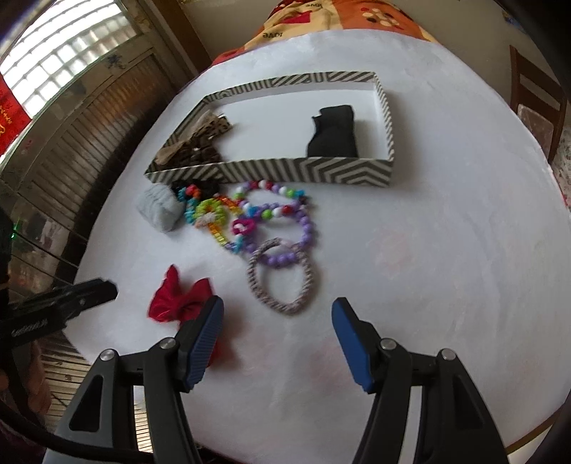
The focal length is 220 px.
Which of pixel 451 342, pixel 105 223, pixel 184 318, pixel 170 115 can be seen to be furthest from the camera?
pixel 170 115

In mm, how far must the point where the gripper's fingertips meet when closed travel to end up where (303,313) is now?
47

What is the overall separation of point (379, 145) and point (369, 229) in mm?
115

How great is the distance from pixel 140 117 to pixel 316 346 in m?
0.755

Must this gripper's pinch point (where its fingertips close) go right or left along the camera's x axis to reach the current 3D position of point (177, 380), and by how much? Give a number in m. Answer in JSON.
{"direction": "left", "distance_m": 0.035}

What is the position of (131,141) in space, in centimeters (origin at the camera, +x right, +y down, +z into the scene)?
(-43.9, -31.2, 50.6)

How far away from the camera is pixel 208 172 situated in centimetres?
24.0

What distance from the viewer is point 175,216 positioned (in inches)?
9.61

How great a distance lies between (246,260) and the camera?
202 millimetres

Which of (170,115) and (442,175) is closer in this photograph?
(442,175)

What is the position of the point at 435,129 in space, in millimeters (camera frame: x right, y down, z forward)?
(215, -154, 204)

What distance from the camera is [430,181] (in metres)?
0.179

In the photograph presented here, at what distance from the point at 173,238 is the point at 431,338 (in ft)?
0.936

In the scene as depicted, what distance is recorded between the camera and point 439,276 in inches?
5.60

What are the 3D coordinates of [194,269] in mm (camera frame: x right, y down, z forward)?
(-85, 27, 217)

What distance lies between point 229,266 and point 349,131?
0.591ft

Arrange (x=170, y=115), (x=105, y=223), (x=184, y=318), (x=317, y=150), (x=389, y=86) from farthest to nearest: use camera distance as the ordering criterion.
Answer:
1. (x=170, y=115)
2. (x=105, y=223)
3. (x=389, y=86)
4. (x=317, y=150)
5. (x=184, y=318)

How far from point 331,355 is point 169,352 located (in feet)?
0.396

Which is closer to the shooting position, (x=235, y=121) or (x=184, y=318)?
(x=184, y=318)

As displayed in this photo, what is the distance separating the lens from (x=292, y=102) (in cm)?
30.4

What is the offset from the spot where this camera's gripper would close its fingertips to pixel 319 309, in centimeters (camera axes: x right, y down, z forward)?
(3.4, 1.5, 3.5)

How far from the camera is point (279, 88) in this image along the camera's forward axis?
31.9 cm

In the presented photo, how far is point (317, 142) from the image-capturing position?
0.203 meters

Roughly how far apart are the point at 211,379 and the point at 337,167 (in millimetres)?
222

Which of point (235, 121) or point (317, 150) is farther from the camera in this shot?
point (235, 121)

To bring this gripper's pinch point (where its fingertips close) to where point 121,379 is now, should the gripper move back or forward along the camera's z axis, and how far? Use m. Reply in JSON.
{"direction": "back", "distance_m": 0.076}

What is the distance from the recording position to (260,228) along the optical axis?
211 millimetres
